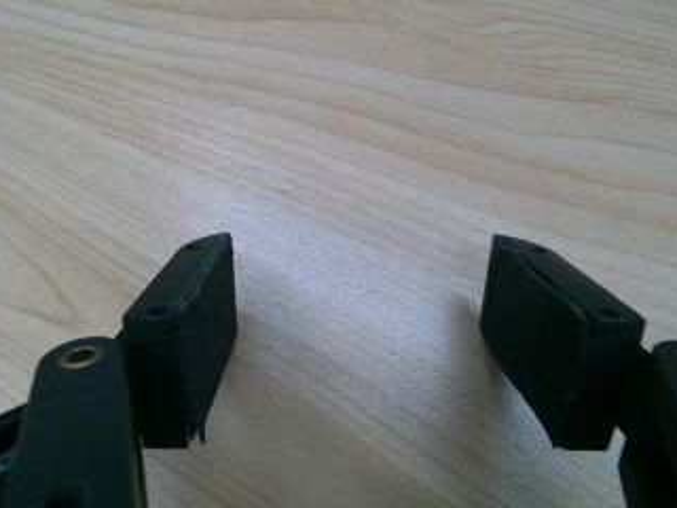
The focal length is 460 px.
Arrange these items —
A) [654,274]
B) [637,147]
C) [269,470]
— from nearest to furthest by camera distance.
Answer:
1. [269,470]
2. [654,274]
3. [637,147]

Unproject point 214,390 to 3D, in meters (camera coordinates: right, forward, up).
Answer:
(-0.022, 0.079, -0.024)

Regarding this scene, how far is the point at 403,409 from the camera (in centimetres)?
10.0

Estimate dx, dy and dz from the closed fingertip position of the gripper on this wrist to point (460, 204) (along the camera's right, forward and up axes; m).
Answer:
(0.028, 0.014, 0.022)

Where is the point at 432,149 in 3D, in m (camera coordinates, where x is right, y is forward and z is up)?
(0.027, 0.136, 0.031)

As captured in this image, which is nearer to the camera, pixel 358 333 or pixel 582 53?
pixel 358 333

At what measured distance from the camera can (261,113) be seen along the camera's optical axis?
14.1 cm

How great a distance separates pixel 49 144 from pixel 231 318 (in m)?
0.082

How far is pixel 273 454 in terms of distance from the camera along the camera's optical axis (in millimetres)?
95

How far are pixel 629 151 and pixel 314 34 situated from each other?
0.107 m

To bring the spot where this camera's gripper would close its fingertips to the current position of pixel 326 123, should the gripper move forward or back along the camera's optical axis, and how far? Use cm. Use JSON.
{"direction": "forward", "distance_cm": 2.7}

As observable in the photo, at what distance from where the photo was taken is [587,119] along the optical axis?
144 mm

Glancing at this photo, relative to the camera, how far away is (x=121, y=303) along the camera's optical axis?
109 mm

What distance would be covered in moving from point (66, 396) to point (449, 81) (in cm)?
13.9

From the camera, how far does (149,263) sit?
11.5 centimetres

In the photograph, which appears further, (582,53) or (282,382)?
(582,53)

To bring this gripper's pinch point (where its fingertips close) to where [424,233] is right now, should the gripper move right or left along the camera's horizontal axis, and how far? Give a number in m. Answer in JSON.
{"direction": "right", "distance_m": 0.018}

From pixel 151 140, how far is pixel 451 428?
0.113m

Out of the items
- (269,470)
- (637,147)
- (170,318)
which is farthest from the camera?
(637,147)

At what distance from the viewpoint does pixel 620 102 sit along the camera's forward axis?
0.485 ft

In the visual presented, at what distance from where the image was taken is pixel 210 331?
78 mm

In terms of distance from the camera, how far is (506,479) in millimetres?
94

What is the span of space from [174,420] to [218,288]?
24 mm

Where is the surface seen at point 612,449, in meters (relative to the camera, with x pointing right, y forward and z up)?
(0.055, 0.094, -0.040)

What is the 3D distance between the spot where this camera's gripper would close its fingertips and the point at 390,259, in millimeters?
12

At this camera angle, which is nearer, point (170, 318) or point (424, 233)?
point (170, 318)

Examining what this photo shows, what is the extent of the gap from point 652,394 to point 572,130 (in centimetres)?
10.1
